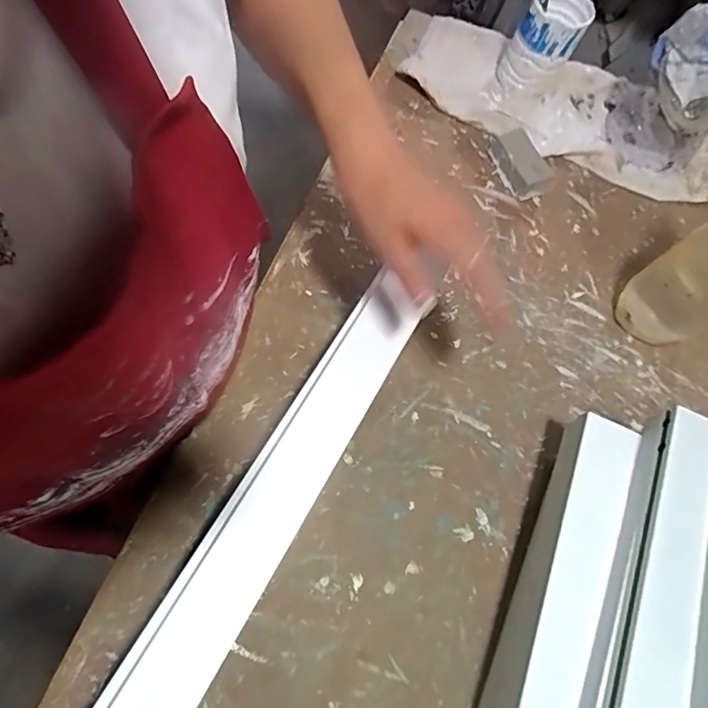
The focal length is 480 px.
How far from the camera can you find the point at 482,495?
1.322 feet

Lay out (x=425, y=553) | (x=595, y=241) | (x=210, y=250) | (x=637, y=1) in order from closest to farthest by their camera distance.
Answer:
(x=210, y=250) → (x=425, y=553) → (x=595, y=241) → (x=637, y=1)

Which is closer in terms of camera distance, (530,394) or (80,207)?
(80,207)

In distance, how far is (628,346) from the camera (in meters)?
0.49

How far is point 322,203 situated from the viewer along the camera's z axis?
494 mm

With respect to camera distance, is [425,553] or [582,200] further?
[582,200]

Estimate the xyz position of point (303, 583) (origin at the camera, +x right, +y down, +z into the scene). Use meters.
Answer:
(-0.039, 0.172, 0.352)

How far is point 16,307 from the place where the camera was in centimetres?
17.0

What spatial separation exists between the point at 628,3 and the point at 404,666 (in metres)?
1.72

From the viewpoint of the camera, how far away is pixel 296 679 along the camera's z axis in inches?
12.87

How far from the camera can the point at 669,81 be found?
0.53 metres

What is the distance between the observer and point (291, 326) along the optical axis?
0.43 m

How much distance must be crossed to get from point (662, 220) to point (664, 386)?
205 mm

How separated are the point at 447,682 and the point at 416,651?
29 millimetres

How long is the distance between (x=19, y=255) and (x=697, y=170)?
2.247 feet

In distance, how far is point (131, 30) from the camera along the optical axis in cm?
16.2

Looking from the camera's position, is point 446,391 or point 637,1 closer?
point 446,391

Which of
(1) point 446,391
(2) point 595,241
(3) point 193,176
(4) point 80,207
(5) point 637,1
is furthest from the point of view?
(5) point 637,1

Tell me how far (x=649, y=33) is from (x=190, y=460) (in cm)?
165.6

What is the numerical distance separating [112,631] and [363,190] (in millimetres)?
344

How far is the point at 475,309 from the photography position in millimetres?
476

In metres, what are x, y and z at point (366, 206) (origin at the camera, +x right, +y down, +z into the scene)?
(0.006, -0.093, 0.311)

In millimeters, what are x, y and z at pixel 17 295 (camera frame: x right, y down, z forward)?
(-126, -22, 169)
